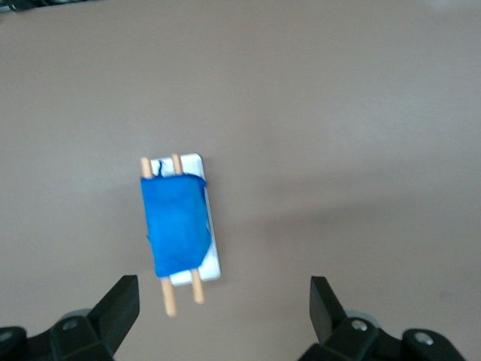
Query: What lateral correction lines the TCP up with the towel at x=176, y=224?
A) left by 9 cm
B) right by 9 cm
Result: A) left by 9 cm
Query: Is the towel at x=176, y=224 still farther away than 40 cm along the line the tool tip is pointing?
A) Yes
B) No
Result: B) No
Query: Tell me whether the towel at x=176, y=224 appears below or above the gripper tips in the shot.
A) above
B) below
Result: A) above
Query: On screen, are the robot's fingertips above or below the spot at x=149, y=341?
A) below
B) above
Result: B) above
